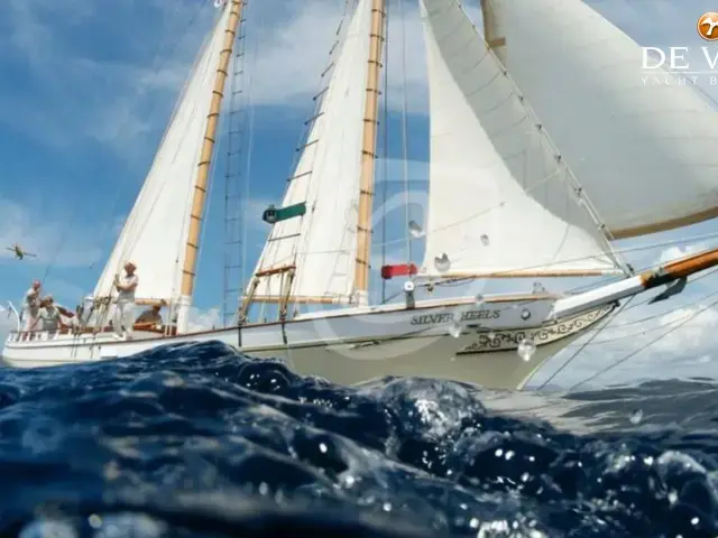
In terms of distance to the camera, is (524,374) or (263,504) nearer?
(263,504)

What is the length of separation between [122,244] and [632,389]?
75.5 feet

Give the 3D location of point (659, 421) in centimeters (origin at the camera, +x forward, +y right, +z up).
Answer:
(709, 327, -167)

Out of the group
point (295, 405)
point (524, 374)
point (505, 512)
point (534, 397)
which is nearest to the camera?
point (505, 512)

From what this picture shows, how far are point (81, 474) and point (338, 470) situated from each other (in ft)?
3.31

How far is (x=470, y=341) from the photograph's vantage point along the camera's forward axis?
53.3 feet

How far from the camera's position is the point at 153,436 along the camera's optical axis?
9.88 feet

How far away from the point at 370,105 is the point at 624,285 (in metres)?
11.0

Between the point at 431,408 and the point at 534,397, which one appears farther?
the point at 534,397

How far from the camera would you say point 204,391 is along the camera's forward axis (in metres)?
3.96

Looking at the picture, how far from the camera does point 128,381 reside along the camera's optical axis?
4371 millimetres

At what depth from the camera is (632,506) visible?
284cm

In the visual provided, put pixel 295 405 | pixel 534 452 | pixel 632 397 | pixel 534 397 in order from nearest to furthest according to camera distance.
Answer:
1. pixel 534 452
2. pixel 295 405
3. pixel 632 397
4. pixel 534 397

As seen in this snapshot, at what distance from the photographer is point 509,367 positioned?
53.6 ft

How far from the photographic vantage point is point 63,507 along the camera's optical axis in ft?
7.09

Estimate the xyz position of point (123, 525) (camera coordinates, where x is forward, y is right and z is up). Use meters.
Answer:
(2.12, -0.77, -0.83)

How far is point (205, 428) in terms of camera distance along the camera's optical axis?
3.21 meters

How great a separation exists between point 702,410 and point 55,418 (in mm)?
7065

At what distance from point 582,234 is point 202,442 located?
14.6 meters

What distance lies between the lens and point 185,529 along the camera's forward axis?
2115mm

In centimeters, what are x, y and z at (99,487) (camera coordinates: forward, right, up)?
(234, -94, -79)

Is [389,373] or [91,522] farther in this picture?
[389,373]

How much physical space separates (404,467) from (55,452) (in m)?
1.52
